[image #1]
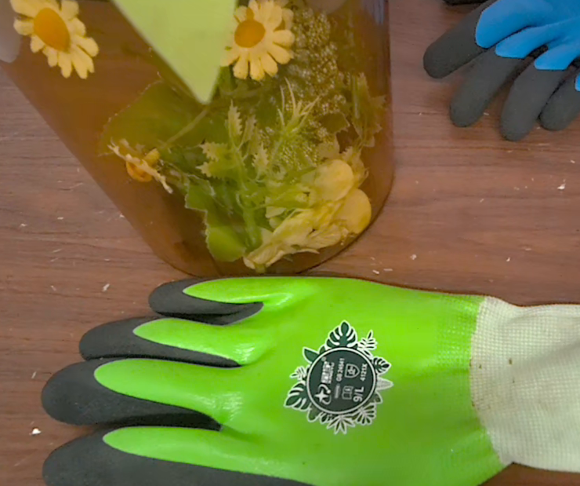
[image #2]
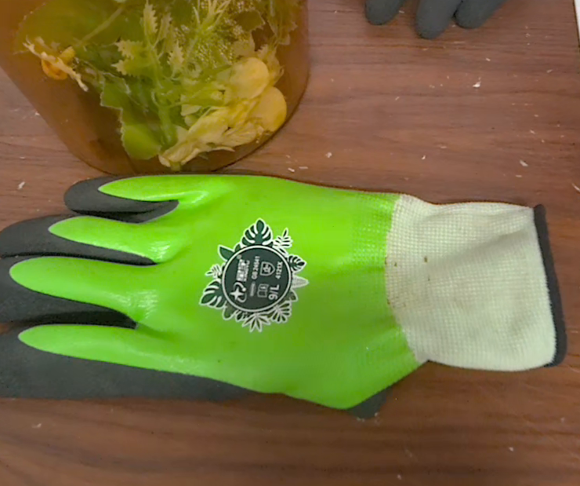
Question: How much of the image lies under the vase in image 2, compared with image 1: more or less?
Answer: More

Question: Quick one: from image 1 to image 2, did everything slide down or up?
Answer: Up

